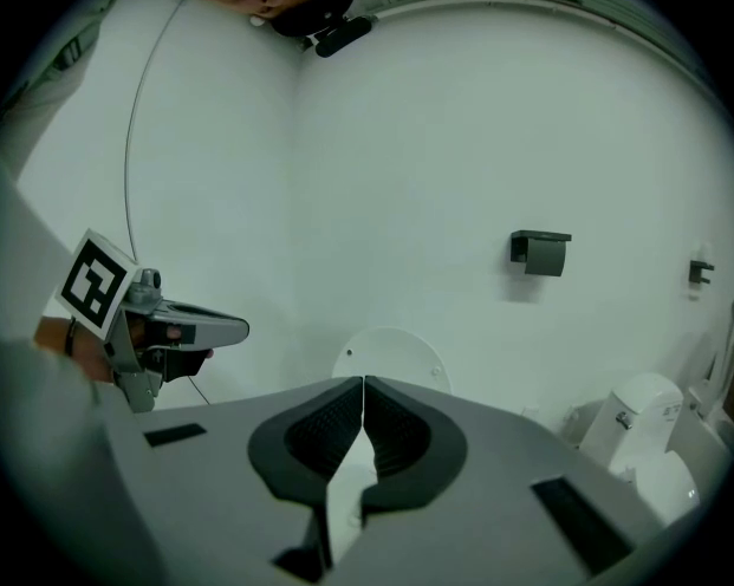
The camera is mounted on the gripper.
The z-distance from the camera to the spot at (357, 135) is 25.8 in.
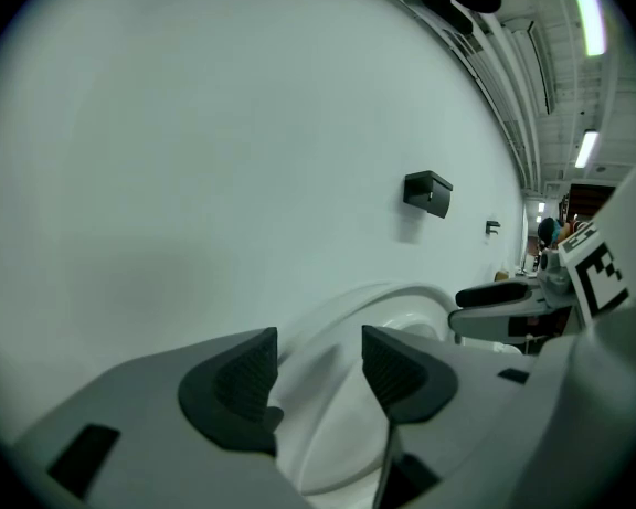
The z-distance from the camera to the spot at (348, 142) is 16.2 in.
